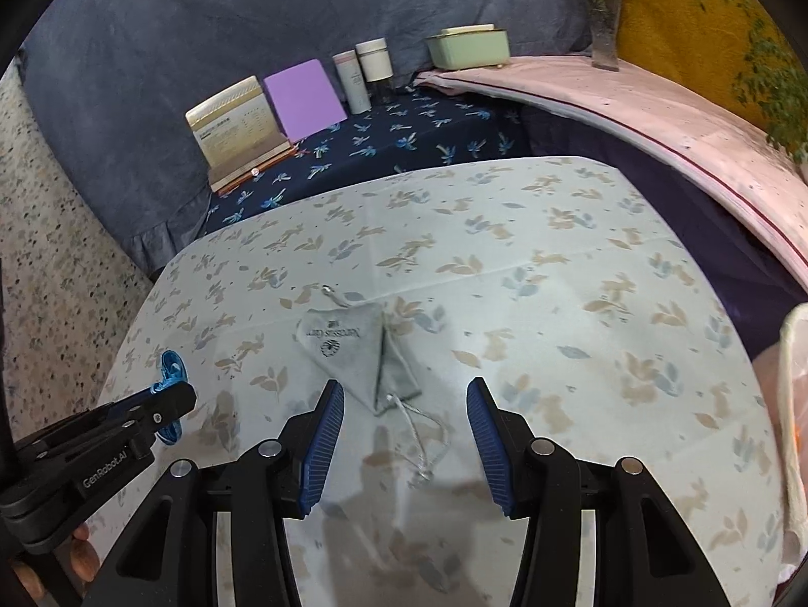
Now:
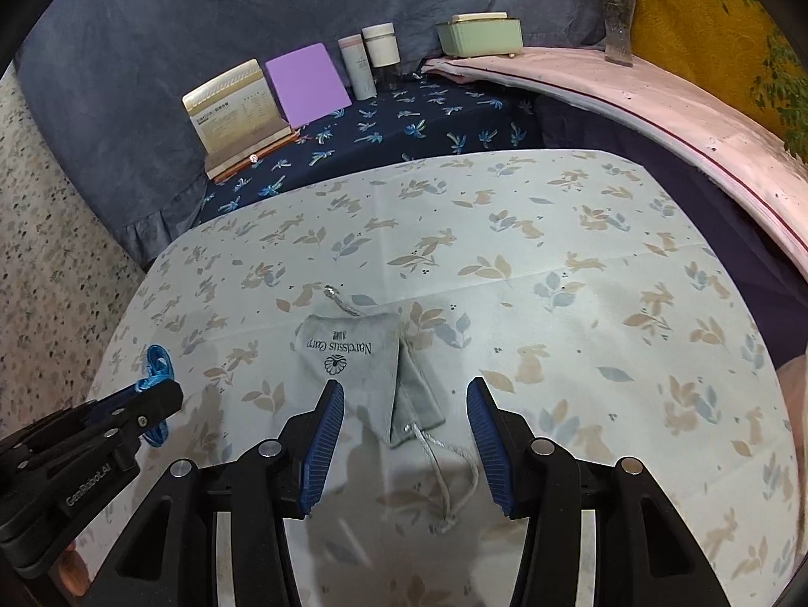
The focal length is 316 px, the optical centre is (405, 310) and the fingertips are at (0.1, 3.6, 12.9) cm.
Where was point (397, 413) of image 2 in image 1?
[380, 386]
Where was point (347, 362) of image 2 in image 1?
[340, 345]
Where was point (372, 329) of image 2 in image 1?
[360, 317]
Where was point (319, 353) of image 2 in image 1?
[317, 340]
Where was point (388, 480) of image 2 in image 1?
[372, 443]
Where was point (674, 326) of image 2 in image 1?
[634, 310]
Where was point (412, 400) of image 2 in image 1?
[392, 374]
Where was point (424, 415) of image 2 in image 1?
[402, 386]
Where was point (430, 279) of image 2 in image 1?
[412, 277]
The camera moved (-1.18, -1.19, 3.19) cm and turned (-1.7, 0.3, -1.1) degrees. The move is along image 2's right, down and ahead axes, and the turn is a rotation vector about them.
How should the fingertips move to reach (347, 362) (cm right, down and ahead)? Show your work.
Same point in image 1: (340, 345)
Lens distortion: small
With the camera's turn undone = (340, 345) rotated by (1.7, -0.3, 1.1) degrees = (338, 334)
Shift in y = 334 - 362 = -28 px
Pixels from centre = 334 - 310 = 24 px
Depth = (focal length * move down - pixels from centre * move ahead) / shift = (316 * (-1.19) - 24 * 3.19) / (-28) = (-376.04 - 76.56) / (-28) = -452.6 / (-28) = 16.2 cm
Right of the camera = (x - centre x) * depth / focal length = (347 - 405) * 16.2 / 316 = -3.0 cm
Down from the camera = (y - centre y) * depth / focal length = (362 - 310) * 16.2 / 316 = 2.7 cm
Offset = (right, down, depth) - fingertips = (-3.0, 2.7, 16.2) - (0.1, 3.6, 12.9) = (-3.1, -0.9, 3.3) cm
Would the fingertips close on that exact spot? no
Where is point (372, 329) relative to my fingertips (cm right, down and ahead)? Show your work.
Same point in image 1: (360, 317)
Lens distortion: small
With the camera's turn undone = (360, 317) rotated by (1.7, -0.3, 1.1) degrees = (358, 307)
Shift in y = 307 - 329 = -22 px
Pixels from centre = 307 - 310 = -3 px
Depth = (focal length * move down - pixels from centre * move ahead) / shift = (316 * (-1.19) - (-3) * 3.19) / (-22) = (-376.04 - (-9.57)) / (-22) = -366.47 / (-22) = 16.7 cm
Right of the camera = (x - centre x) * depth / focal length = (372 - 405) * 16.7 / 316 = -1.7 cm
Down from the camera = (y - centre y) * depth / focal length = (329 - 310) * 16.7 / 316 = 1.0 cm
Offset = (right, down, depth) - fingertips = (-1.7, 1.0, 16.7) - (0.1, 3.6, 12.9) = (-1.8, -2.6, 3.8) cm
Would the fingertips close on that exact spot? no
